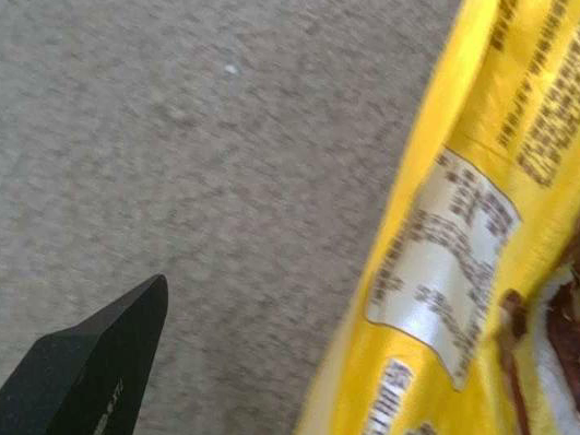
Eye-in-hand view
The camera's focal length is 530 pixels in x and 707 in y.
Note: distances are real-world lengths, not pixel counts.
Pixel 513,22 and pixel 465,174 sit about 2.5 centimeters from each other.
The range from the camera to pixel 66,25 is 16.6 centimeters.
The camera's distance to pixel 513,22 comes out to 10.6 centimeters.
